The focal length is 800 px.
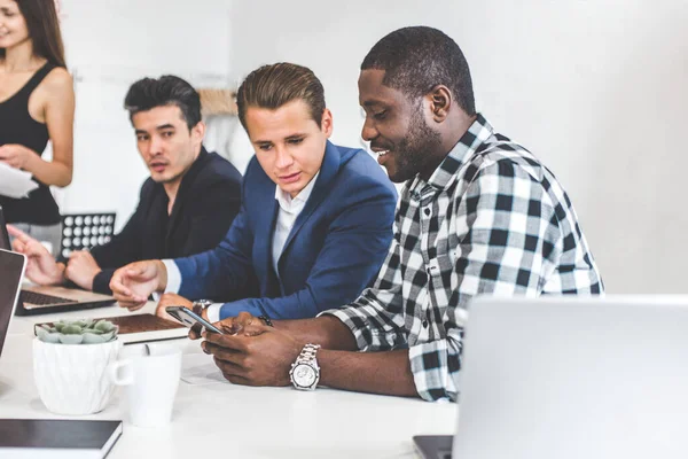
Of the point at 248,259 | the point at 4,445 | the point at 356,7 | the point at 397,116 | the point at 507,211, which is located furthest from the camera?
the point at 356,7

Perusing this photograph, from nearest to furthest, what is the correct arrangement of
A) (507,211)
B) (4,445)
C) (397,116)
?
(4,445), (507,211), (397,116)

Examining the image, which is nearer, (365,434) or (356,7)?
(365,434)

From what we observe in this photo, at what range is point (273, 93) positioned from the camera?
2400 mm

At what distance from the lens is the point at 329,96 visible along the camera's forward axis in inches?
130

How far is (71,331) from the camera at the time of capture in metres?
1.23

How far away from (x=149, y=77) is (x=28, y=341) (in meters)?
1.92

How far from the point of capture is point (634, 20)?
7.48 feet

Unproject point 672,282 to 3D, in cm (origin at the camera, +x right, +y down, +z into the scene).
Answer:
(91, 15, 222)

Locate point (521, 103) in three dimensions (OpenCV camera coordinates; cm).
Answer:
(57, -40, 259)

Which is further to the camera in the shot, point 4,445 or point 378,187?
point 378,187

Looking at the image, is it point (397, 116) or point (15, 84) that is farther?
point (15, 84)

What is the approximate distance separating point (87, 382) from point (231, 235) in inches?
55.7

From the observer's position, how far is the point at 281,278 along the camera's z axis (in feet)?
7.83

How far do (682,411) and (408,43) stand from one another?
3.14ft

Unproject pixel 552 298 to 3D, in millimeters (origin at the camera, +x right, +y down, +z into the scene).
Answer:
(203, 68, 784)

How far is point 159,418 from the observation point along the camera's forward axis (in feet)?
3.80

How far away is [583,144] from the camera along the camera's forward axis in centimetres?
242

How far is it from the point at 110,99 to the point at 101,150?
0.22 meters

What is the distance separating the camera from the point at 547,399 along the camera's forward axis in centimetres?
82

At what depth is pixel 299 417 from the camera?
1222 millimetres

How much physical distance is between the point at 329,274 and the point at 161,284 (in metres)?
0.60

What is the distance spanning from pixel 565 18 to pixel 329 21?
1.17 m
